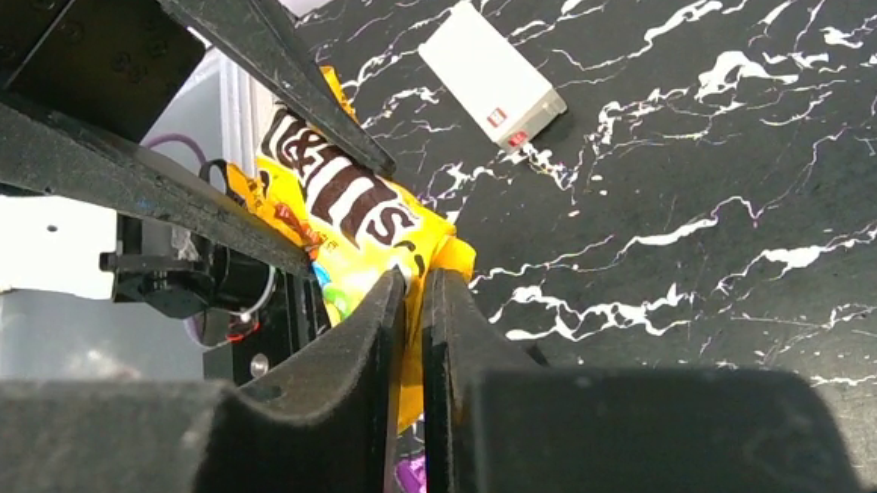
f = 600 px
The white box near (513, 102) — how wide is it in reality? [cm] 5.3 centimeters
